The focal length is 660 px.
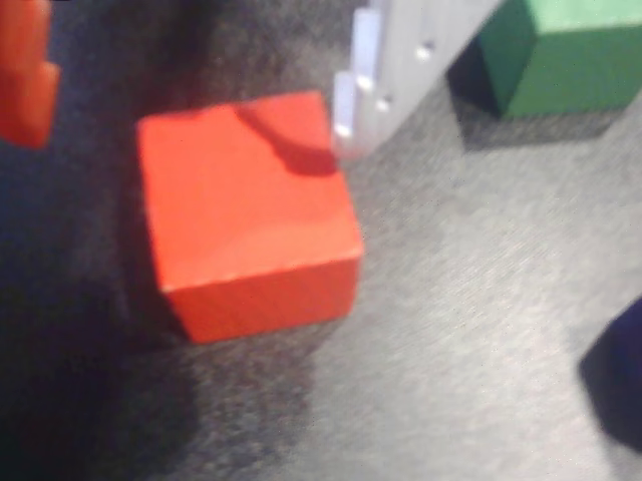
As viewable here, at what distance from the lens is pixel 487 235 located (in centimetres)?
13.7

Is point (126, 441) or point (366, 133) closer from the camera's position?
point (366, 133)

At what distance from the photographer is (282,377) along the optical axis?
0.124m

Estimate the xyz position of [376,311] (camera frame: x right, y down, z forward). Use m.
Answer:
(0.007, 0.014, 0.130)

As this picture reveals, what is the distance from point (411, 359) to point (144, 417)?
0.169 feet

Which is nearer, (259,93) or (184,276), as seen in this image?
(184,276)

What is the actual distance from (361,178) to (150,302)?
5.1cm

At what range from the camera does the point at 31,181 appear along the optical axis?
0.140m

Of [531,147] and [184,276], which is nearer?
[184,276]

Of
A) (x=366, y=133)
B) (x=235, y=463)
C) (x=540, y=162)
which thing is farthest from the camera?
(x=540, y=162)

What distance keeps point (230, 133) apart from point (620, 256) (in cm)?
8.4

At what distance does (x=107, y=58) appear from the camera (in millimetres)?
153

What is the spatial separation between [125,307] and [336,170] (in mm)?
53

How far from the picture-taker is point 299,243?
0.102 metres

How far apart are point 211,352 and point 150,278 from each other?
0.020m

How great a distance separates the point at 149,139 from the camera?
109mm

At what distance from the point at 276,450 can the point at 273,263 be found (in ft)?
0.128

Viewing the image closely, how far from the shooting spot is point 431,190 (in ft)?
0.462

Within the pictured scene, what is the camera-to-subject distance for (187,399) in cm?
12.2

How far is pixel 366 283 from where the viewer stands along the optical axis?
0.433ft

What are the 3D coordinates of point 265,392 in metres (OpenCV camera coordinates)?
(-0.015, 0.029, 0.123)

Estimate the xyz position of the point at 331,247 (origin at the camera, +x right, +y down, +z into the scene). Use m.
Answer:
(-0.002, 0.001, 0.102)

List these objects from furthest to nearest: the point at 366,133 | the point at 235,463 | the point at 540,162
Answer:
the point at 540,162 → the point at 235,463 → the point at 366,133
